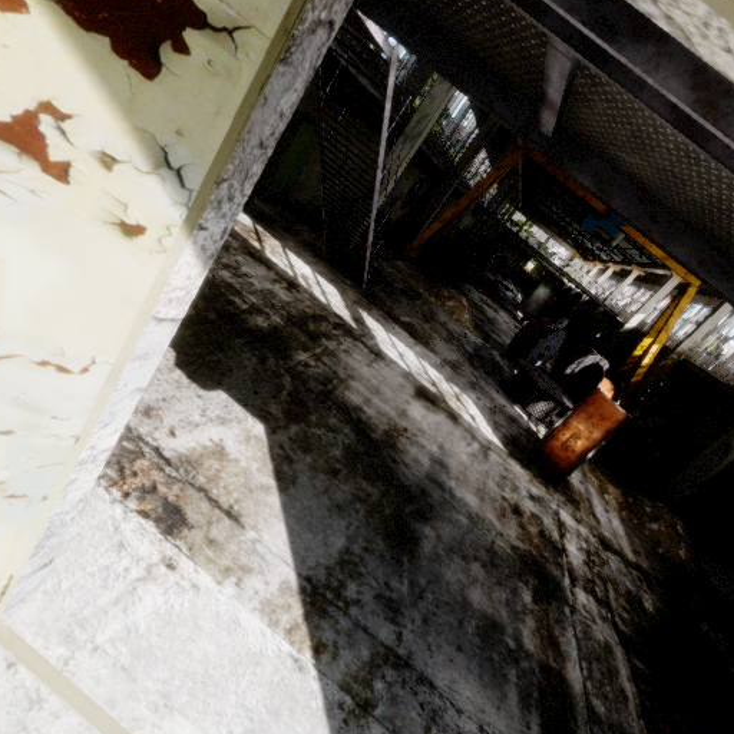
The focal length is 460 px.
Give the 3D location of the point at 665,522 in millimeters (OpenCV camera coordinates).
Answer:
(7259, 3793, 10541)

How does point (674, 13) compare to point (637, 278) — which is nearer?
point (674, 13)

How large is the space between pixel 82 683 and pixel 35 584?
623 millimetres

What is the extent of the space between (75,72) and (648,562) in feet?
37.8

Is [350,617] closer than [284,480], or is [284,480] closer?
[350,617]

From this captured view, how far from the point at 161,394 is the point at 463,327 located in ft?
43.4

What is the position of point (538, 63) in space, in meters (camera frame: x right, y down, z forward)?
(0.96, -1.68, 2.56)

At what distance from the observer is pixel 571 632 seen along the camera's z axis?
5.63 metres

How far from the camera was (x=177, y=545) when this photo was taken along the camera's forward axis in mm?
3581

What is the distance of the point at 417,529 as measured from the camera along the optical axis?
549 cm

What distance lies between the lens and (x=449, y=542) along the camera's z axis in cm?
566

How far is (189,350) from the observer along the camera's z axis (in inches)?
224

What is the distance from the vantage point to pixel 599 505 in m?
10.2

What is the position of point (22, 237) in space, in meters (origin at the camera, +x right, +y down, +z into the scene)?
(-0.98, -0.37, 1.39)

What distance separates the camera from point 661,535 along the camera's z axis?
1031cm

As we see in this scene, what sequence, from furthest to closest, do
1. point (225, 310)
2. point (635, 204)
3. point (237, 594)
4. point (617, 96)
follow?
point (225, 310)
point (237, 594)
point (635, 204)
point (617, 96)

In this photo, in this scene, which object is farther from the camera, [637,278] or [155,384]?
[637,278]

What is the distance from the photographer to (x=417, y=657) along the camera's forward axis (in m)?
4.00

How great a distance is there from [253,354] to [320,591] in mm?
3467

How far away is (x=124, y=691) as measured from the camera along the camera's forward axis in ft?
8.78

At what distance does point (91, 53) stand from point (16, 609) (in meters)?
2.96

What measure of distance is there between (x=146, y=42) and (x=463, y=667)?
16.3ft

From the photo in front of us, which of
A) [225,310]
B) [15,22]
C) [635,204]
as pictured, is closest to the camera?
[15,22]
